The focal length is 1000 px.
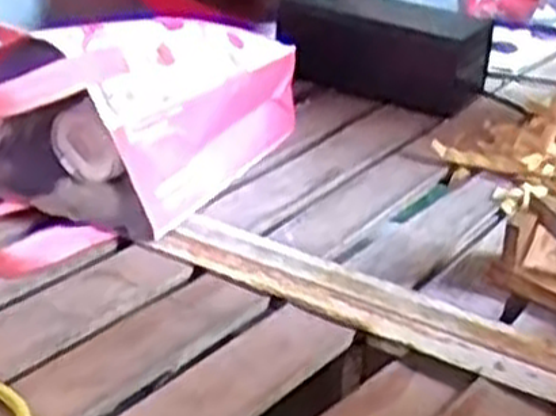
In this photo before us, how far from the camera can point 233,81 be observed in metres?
0.868

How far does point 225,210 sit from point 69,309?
7.47 inches

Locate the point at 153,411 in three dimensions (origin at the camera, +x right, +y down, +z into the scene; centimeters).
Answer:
(-7.3, 11.9, 59.2)

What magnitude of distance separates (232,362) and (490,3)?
2.548ft

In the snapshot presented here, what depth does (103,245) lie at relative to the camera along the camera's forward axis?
0.785m

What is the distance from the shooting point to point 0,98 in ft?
2.398

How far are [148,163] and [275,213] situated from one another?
113mm

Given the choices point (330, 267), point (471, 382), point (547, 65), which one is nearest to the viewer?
point (471, 382)

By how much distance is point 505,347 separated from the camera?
2.199 ft

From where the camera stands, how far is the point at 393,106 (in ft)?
3.426

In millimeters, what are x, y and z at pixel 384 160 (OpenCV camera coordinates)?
(99, -44, 931)

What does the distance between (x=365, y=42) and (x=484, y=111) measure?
0.142 metres

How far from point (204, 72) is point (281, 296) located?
233mm

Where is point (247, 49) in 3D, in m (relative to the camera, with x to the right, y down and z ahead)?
(-0.026, -0.141, 0.919)

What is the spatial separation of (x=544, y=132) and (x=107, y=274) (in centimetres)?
42.8

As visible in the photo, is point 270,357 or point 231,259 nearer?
point 270,357

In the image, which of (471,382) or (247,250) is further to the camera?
(247,250)

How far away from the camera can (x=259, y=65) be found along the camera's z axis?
904mm

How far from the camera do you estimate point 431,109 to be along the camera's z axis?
1.020 metres

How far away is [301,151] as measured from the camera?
3.118ft

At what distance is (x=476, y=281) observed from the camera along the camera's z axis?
29.23 inches

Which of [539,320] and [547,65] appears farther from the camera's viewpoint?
[547,65]

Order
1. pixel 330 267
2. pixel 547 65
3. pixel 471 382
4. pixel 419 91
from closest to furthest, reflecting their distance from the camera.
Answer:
pixel 471 382
pixel 330 267
pixel 419 91
pixel 547 65
